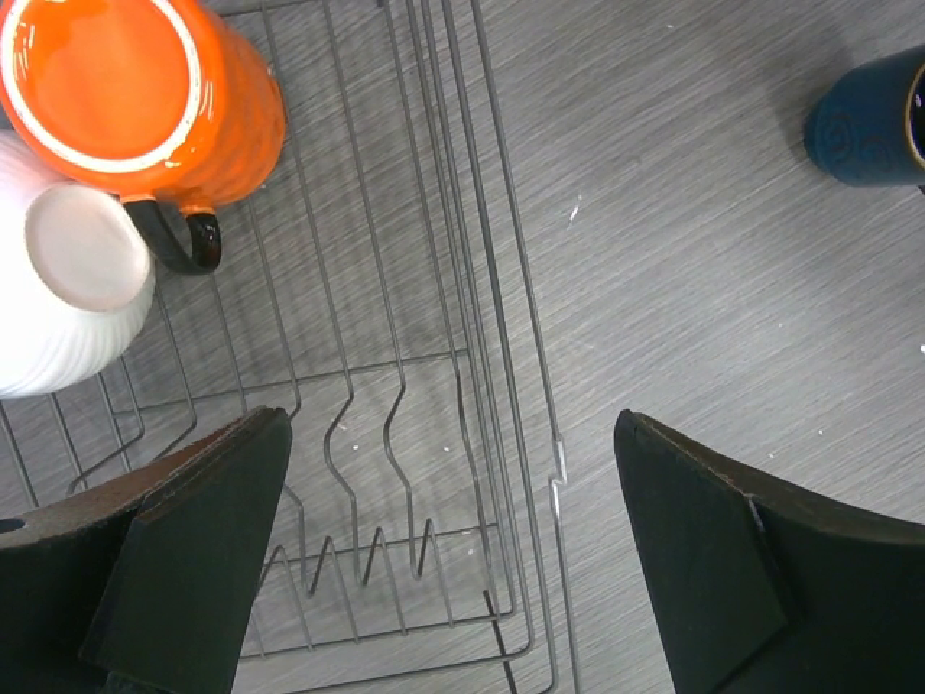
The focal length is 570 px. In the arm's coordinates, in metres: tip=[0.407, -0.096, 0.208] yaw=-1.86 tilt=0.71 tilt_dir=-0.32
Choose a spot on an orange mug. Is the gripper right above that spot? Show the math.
Orange mug: at (146, 100)
Spot straight below the gripper: (445, 328)
Gap right in the picture: about -0.111 m
Gap up in the picture: about 0.099 m
Picture right, in the arm's axes = (cos(yaw), sin(yaw)) = (cos(-1.86), sin(-1.86)) = (-0.285, -0.958)
Picture up, in the arm's axes = (-sin(yaw), cos(yaw)) = (0.958, -0.285)
Move = gap right * picture right + gap up * picture up = -0.111 * (-0.285, -0.958) + 0.099 * (0.958, -0.285) = (0.126, 0.078) m
Goal = tip + move = (0.407, -0.096) + (0.126, 0.078) = (0.533, -0.018) m
Distance to move = sqrt(0.126^2 + 0.078^2) = 0.148 m
Lined up (within 0.02 m)? 0.148 >= 0.02, so no
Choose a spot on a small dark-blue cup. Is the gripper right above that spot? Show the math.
Small dark-blue cup: at (859, 136)
Spot straight below the gripper: (445, 328)
Gap right in the picture: about 0.207 m
Gap up in the picture: about 0.102 m
Picture right, in the arm's axes = (cos(yaw), sin(yaw)) = (cos(-1.86), sin(-1.86)) = (-0.285, -0.958)
Picture up, in the arm's axes = (-sin(yaw), cos(yaw)) = (0.958, -0.285)
Move = gap right * picture right + gap up * picture up = 0.207 * (-0.285, -0.958) + 0.102 * (0.958, -0.285) = (0.039, -0.227) m
Goal = tip + move = (0.407, -0.096) + (0.039, -0.227) = (0.446, -0.323) m
Distance to move = sqrt(0.039^2 + (-0.227)^2) = 0.230 m
Lined up (within 0.02 m)? 0.230 >= 0.02, so no
